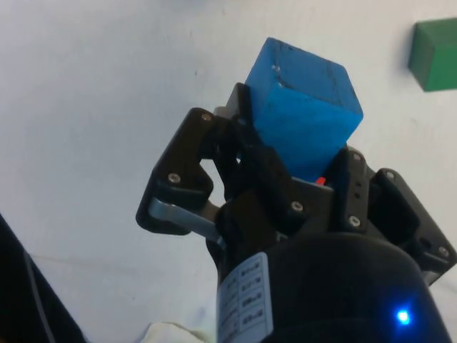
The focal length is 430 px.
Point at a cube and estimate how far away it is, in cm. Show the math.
Position in the image: (433, 51)
Opposite edges: (433, 21), (433, 90)
Apparent size = 90 - 21 = 69 px
Physical size ~ 6.6 cm
Distance = focal length * physical size / apparent size = 430 * 6.6 / 69 = 41.1 cm
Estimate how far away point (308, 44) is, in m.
0.44
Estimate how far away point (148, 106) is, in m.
0.48
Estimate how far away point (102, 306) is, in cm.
77.7
